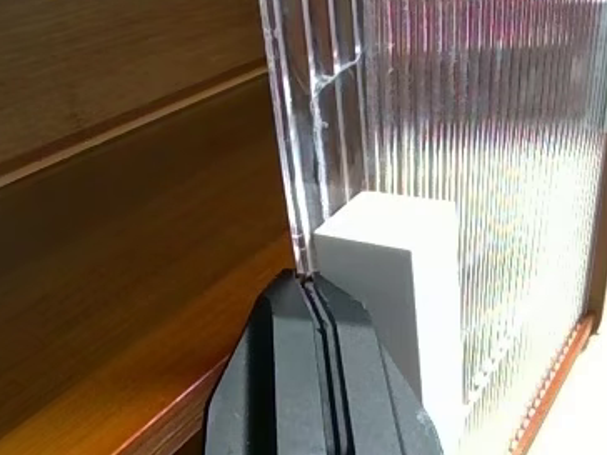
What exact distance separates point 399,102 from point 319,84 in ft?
0.087

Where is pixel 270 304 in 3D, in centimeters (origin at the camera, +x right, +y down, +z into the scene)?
(-0.5, 1.1, 9.1)

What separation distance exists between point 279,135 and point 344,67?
0.019 metres

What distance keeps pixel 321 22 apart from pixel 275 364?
0.177 ft

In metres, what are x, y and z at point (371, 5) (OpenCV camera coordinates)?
(0.011, -0.037, 0.113)

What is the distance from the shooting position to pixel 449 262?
0.112 m

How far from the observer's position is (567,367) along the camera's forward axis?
13.03 inches

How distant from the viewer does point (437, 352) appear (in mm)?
111

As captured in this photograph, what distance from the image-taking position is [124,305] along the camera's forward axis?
239mm

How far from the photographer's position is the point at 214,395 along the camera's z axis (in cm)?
7.5

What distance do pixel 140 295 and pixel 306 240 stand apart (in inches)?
6.09

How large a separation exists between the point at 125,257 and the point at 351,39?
18.0 centimetres

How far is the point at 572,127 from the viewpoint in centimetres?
22.4

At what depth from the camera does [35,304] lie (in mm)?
229

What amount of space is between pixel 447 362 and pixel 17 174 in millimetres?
248

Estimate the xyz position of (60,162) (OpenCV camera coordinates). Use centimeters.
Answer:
(-11.8, -3.2, 31.1)

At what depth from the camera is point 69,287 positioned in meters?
0.241

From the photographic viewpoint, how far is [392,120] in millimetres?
124
